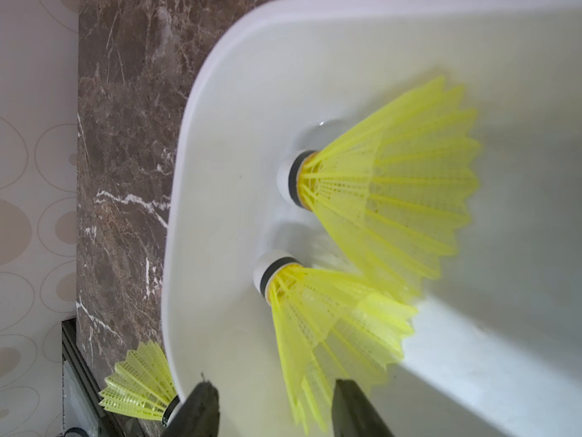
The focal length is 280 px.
Query: Would tapping the neon yellow-green plastic shuttlecock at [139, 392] from the left move it closer to the middle of the image?
[A] yes
[B] no
Result: [A]
Query: Does moving the neon yellow-green plastic shuttlecock to the image centre require decreasing its x-coordinate?
[A] no
[B] yes
Result: [A]
